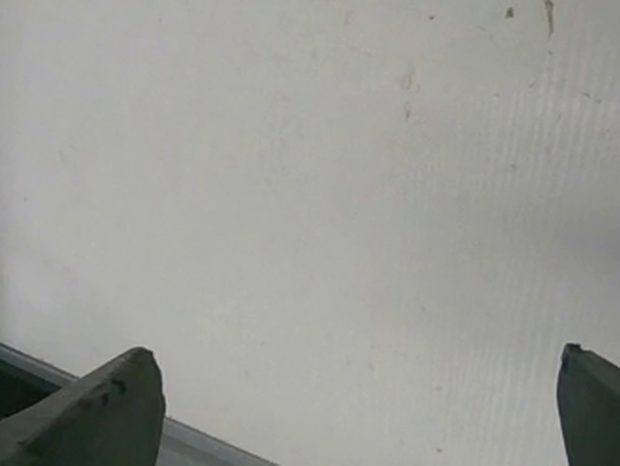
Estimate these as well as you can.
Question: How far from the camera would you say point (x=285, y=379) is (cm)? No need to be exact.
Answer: 41 cm

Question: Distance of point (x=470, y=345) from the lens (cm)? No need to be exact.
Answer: 34 cm

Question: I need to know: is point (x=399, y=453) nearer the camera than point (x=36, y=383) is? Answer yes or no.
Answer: yes

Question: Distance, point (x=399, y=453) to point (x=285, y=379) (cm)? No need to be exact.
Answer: 7 cm

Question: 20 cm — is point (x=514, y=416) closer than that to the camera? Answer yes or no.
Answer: no

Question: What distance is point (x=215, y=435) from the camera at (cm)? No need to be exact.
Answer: 45 cm

